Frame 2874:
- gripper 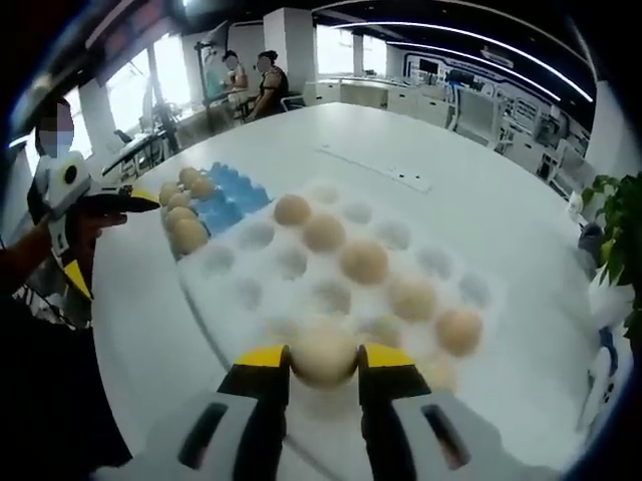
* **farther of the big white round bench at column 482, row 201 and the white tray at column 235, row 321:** The big white round bench
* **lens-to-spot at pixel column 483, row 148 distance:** 22.1 inches
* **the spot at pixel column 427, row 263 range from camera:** 7.5 inches
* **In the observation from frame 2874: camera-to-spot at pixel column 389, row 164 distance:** 15.7 inches
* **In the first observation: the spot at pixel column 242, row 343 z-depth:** 5.8 inches
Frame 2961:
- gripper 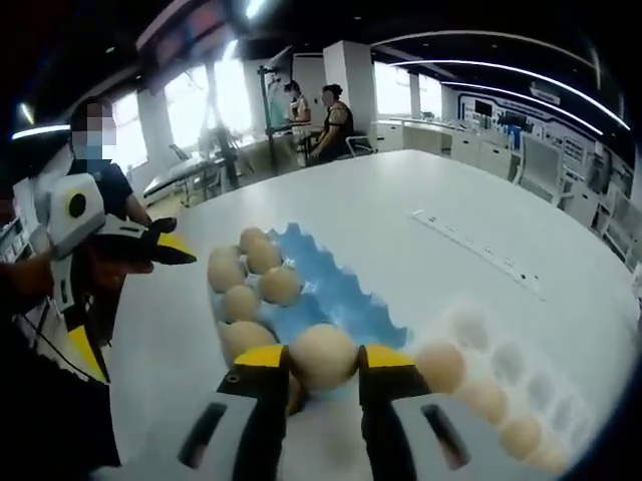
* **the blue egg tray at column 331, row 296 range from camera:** 8.2 inches
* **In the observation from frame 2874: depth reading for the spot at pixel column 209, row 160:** 18.6 inches
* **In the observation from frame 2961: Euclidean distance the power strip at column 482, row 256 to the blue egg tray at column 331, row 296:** 9.9 inches
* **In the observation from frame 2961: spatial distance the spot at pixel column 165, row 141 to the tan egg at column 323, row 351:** 177.1 inches
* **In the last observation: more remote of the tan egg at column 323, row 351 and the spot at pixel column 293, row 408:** The spot at pixel column 293, row 408
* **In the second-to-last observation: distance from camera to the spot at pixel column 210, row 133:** 64.4 inches
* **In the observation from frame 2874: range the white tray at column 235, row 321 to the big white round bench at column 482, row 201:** 17.2 inches
